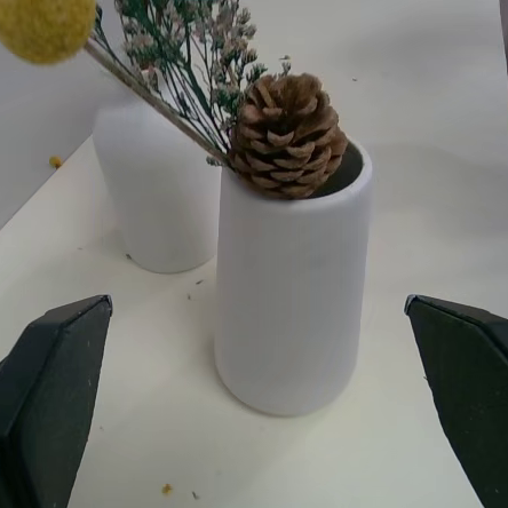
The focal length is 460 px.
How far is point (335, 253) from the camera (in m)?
0.164
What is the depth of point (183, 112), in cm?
14.5
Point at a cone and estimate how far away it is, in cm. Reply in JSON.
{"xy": [288, 141], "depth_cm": 12.9}
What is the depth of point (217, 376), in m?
0.260
